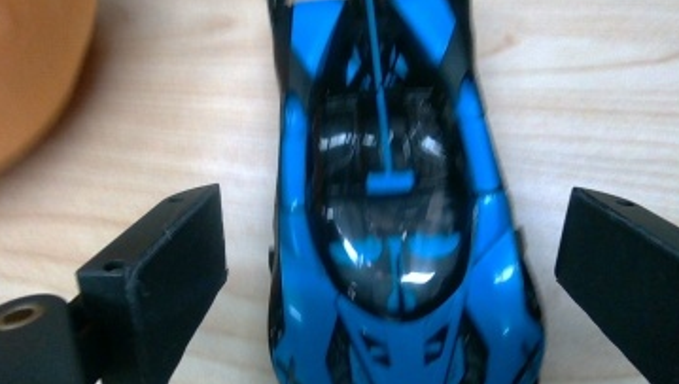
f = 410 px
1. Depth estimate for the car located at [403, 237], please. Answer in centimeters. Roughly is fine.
~10 centimeters
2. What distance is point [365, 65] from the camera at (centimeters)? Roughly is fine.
~12 centimeters
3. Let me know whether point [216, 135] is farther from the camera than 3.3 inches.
yep
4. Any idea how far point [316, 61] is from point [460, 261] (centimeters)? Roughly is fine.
~7 centimeters
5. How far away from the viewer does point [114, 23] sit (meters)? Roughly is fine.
~0.19 meters
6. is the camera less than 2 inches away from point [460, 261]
nope
